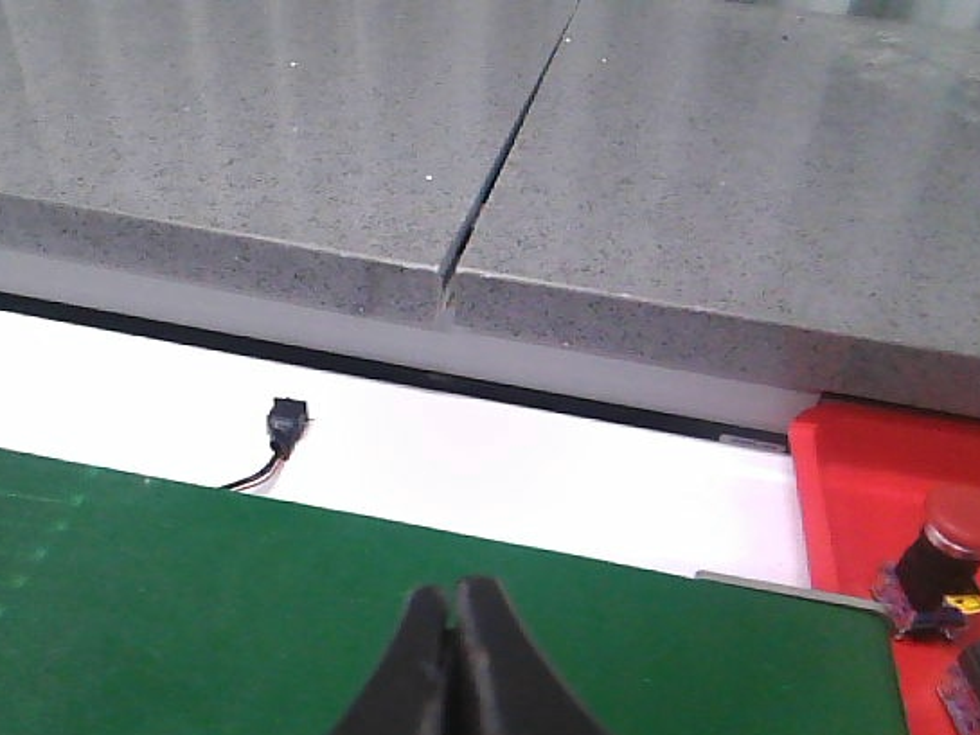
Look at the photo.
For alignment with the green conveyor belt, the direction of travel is left.
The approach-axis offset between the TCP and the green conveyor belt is 17.9 centimetres.
